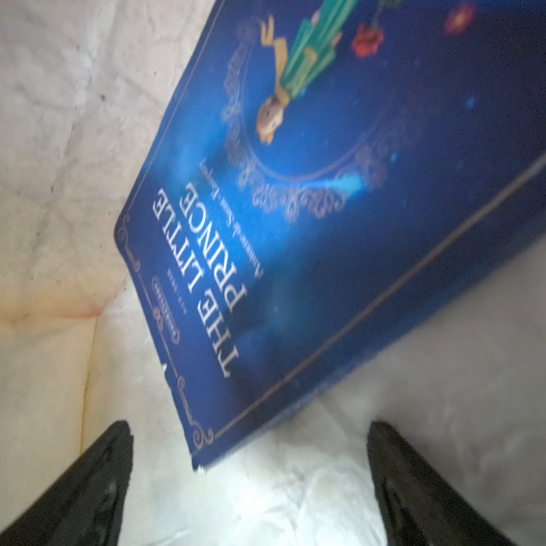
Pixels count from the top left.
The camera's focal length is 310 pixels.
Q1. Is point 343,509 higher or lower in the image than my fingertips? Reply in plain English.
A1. Point 343,509 is lower in the image.

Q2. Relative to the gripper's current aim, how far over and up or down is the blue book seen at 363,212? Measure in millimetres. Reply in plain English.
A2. Aiming the tool tip at the blue book seen at 363,212 without moving forward requires 31 mm right and 62 mm up.

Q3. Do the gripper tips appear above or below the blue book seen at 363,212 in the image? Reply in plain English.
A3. In the image, the gripper tips are below the blue book seen at 363,212.

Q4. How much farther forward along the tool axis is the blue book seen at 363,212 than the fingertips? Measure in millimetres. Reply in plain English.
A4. The approach-axis offset between the TCP and the blue book seen at 363,212 is 21 mm.

